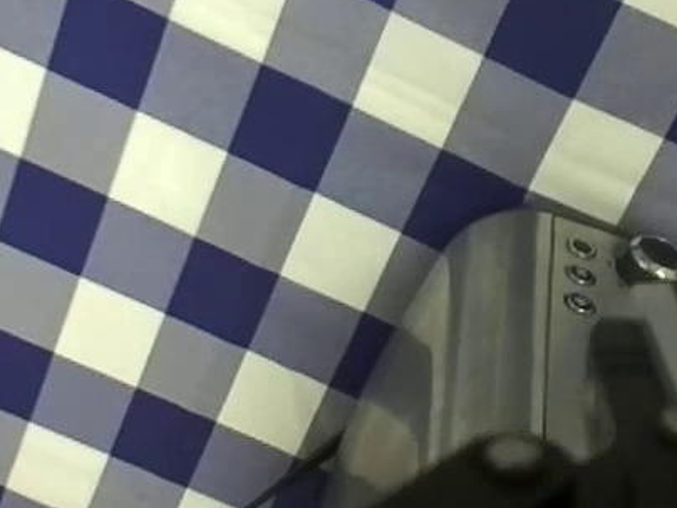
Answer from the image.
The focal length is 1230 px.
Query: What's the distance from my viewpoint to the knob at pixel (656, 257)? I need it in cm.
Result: 45.4
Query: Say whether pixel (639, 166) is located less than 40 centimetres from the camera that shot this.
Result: Nope.
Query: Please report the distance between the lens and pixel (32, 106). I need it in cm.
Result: 52.7
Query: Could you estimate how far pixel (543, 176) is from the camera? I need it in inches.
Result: 19.8
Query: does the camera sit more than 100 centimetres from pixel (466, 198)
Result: Nope.
